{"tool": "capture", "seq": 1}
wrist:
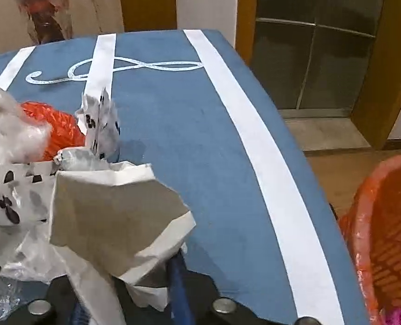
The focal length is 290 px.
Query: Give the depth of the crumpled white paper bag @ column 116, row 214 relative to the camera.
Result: 9.7 centimetres
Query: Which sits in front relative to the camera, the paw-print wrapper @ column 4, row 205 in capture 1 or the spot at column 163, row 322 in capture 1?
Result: The paw-print wrapper @ column 4, row 205 in capture 1
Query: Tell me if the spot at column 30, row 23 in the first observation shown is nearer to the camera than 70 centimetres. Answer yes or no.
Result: Yes
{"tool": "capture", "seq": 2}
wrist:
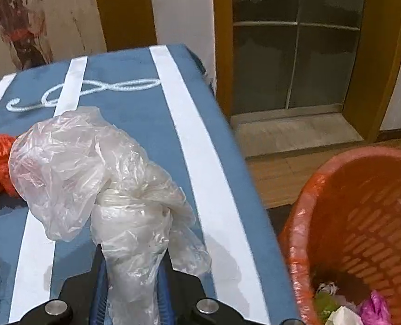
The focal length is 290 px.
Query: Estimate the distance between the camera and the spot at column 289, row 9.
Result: 120.1 centimetres
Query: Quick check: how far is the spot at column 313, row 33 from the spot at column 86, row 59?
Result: 129.7 centimetres
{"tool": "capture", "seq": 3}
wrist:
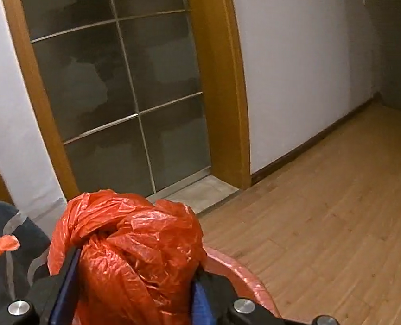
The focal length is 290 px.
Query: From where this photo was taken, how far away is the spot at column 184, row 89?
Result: 164.0 centimetres
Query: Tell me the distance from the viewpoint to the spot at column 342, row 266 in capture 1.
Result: 15.5 centimetres
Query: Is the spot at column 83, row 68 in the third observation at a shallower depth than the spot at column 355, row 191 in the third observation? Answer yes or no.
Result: Yes
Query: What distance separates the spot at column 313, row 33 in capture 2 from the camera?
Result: 131.5 centimetres
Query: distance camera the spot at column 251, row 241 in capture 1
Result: 16.4 centimetres
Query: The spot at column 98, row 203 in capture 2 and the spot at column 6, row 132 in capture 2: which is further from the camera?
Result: The spot at column 6, row 132 in capture 2
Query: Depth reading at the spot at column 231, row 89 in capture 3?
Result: 150.9 centimetres
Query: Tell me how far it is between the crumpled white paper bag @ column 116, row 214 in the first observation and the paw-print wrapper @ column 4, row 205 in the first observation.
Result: 4.8 centimetres
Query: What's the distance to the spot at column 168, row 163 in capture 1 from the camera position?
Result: 20.3 centimetres
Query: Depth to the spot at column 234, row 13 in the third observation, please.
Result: 132.0 centimetres
